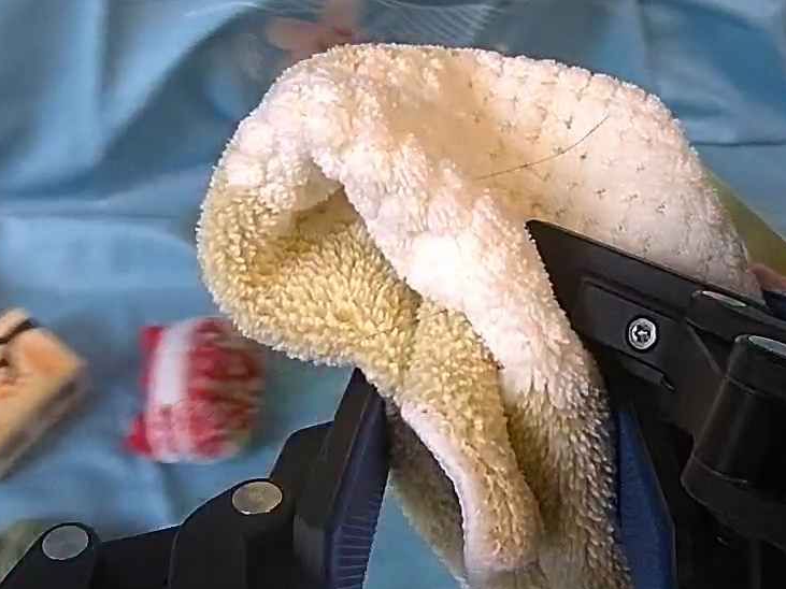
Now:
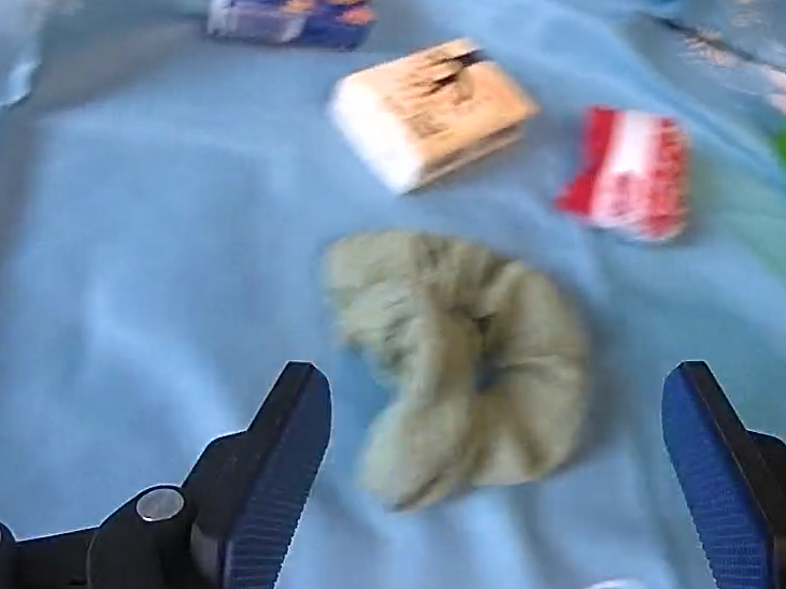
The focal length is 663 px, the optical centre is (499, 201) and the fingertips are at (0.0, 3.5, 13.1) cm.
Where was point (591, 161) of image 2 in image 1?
[143, 396]
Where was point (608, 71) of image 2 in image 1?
[175, 273]
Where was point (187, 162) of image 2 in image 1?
out of view
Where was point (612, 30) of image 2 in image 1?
[168, 228]
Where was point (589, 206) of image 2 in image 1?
[150, 445]
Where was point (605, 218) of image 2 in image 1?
[166, 454]
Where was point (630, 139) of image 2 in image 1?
[166, 364]
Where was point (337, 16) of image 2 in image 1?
out of view
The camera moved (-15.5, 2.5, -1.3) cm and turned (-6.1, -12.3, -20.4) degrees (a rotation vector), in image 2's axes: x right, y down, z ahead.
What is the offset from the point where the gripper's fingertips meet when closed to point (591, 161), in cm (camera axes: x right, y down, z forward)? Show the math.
Same point in image 1: (143, 396)
Lens distortion: too large to triangulate
Depth ≈ 30.2 cm
Right of the camera = (x - centre x) * depth / focal length = (591 - 499) * 30.2 / 663 = 4.2 cm
Down from the camera = (y - centre y) * depth / focal length = (161 - 201) * 30.2 / 663 = -1.8 cm
Offset = (right, down, depth) - fingertips = (4.2, -1.8, 30.2) - (0.0, 3.5, 13.1) = (4.2, -5.3, 17.1) cm
Is that point where the fingertips would close? no
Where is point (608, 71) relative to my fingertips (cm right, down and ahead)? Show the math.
Same point in image 1: (175, 273)
Lens distortion: too large to triangulate
Depth ≈ 36.2 cm
Right of the camera ≈ 6.1 cm
Down from the camera ≈ -7.3 cm
Offset = (right, down, depth) - fingertips = (6.1, -7.3, 36.2) - (0.0, 3.5, 13.1) = (6.1, -10.8, 23.1) cm
Is that point where the fingertips would close? no
